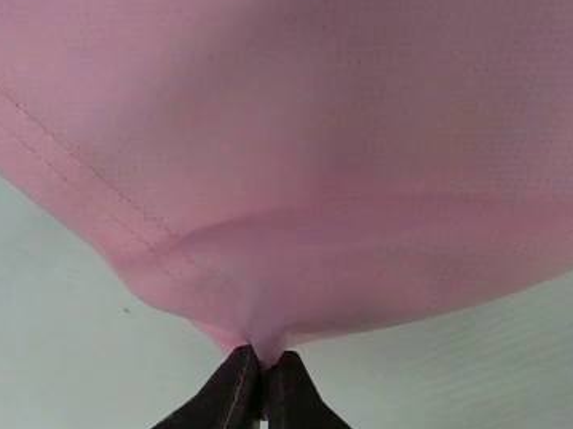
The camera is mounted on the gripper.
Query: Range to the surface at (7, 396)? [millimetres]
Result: 197
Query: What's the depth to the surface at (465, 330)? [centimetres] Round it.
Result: 15
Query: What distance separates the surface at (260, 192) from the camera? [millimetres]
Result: 141
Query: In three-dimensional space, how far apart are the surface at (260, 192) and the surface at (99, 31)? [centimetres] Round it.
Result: 5
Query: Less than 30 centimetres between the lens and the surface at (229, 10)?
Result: Yes.
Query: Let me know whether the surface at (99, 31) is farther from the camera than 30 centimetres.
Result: No.
